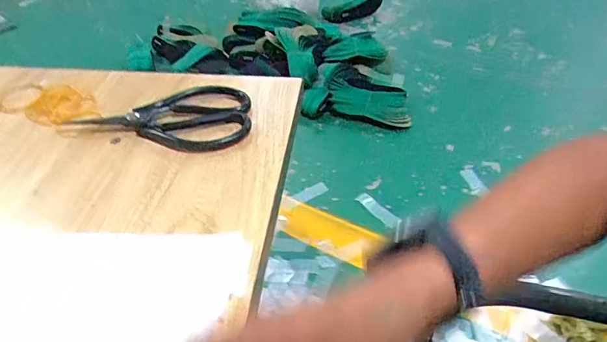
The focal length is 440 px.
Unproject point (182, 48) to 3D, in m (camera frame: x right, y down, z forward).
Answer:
(-0.584, -0.594, 2.152)

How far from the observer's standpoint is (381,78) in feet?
6.360

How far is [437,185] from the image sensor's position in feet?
4.942

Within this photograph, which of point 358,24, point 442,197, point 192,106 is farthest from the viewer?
point 358,24

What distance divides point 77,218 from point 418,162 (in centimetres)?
134.6

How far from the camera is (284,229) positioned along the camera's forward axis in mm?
1359

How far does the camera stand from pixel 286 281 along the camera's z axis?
3.984 feet

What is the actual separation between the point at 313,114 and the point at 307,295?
79.3 centimetres

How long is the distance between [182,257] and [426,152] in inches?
54.46

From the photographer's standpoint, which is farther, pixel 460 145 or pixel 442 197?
pixel 460 145

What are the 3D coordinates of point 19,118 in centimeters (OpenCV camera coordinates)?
(-30.7, -5.7, 48.1)

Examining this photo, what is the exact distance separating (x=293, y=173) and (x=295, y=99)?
1038mm

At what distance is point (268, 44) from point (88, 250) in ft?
5.282

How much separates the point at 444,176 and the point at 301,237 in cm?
53.6

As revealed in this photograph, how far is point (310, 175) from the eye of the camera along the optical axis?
153.6cm

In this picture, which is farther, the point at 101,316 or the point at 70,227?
the point at 70,227

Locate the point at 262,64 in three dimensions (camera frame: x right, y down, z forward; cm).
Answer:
(-18.4, -47.7, 198.2)

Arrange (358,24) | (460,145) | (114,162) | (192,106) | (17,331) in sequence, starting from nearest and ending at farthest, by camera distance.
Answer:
1. (17,331)
2. (114,162)
3. (192,106)
4. (460,145)
5. (358,24)

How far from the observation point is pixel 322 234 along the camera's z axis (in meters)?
1.365

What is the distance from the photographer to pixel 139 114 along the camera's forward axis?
18.05 inches

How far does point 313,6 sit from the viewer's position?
93.30 inches

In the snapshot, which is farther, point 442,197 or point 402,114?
point 402,114

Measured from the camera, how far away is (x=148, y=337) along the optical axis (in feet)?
0.974
